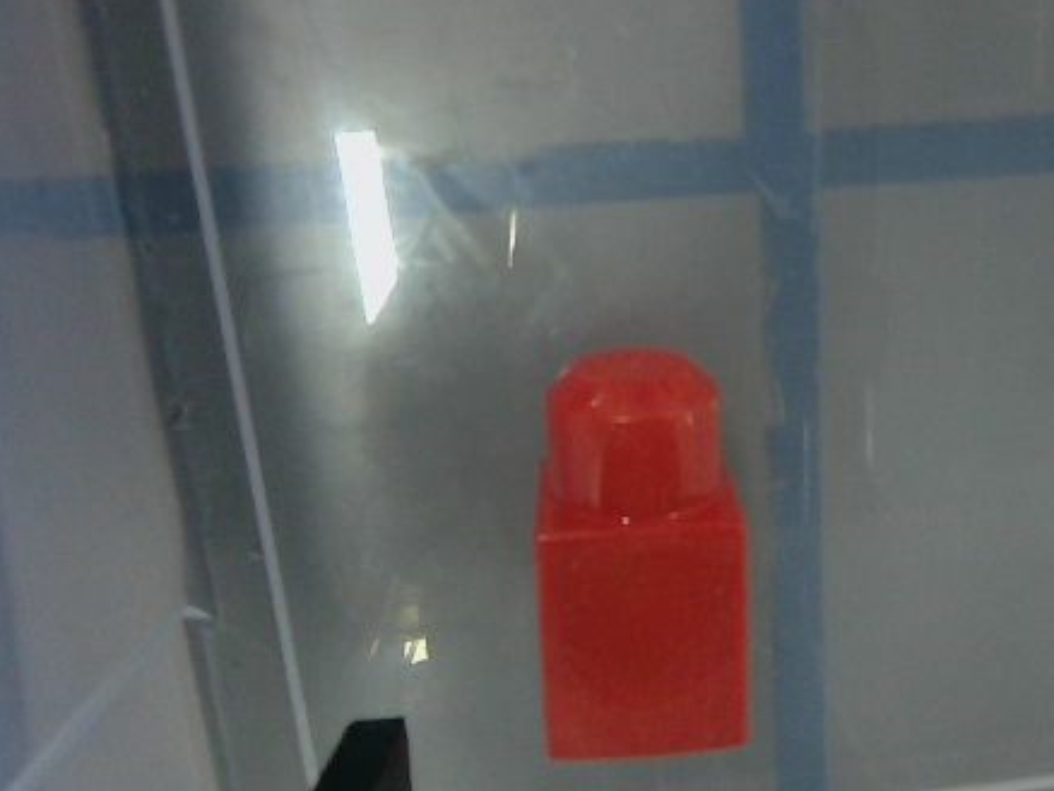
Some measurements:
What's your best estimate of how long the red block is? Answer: about 6.1 centimeters
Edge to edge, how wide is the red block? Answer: about 3.0 centimeters
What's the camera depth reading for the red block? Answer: about 16.0 centimeters
